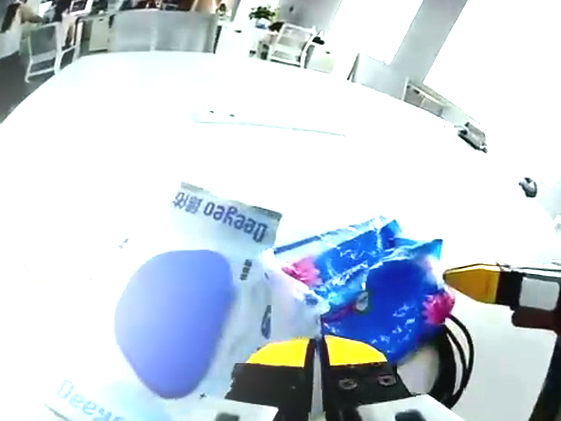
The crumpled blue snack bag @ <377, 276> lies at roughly 157 mm from the camera.
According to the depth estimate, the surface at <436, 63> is 2064 mm from the camera.
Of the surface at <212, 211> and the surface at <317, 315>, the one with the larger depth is the surface at <212, 211>.
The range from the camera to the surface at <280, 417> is 55 mm.
